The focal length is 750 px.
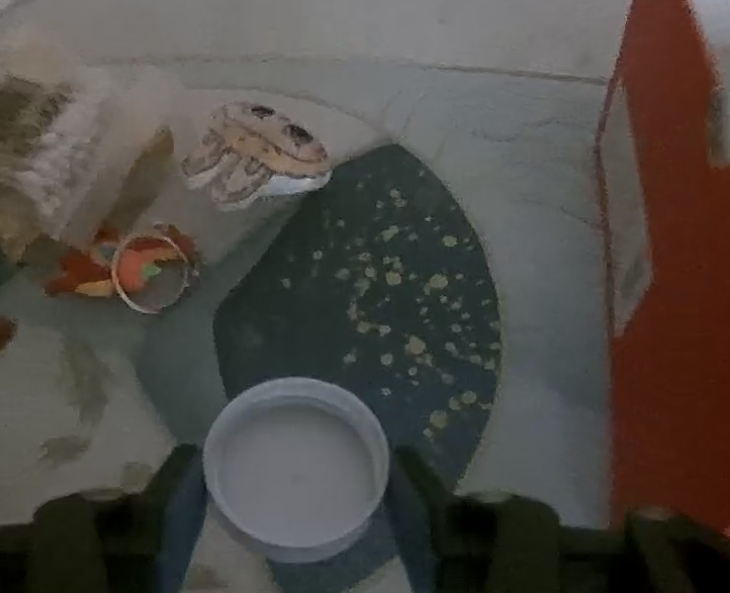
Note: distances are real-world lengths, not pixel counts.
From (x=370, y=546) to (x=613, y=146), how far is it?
0.18m

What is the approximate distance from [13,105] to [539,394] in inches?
8.79

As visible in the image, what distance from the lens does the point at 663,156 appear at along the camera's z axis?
0.742 ft

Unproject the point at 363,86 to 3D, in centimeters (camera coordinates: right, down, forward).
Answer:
(0.0, -9.9, 34.5)

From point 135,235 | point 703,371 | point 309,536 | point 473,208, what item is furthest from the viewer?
point 473,208

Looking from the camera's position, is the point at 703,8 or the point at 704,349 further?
the point at 703,8

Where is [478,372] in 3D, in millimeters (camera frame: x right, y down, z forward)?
(40, 26, 261)

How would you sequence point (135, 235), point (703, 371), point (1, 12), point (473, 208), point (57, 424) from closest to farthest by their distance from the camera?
point (703, 371)
point (57, 424)
point (135, 235)
point (473, 208)
point (1, 12)

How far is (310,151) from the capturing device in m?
0.29

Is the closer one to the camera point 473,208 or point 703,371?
point 703,371

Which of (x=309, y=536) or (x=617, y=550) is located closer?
(x=617, y=550)

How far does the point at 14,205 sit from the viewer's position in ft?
0.85

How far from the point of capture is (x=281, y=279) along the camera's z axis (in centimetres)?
28.1

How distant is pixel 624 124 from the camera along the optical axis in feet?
0.90

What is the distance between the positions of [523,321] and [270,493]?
154 millimetres

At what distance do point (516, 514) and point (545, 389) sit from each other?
0.552 feet

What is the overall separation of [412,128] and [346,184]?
0.147ft

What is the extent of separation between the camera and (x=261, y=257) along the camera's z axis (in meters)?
0.29

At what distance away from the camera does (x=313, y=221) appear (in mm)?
297

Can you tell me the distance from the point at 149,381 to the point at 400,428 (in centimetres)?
8.9

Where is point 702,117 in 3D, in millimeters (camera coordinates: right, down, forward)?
(97, -50, 195)

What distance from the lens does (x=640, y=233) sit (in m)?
0.25

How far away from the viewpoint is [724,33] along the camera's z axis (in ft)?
0.87
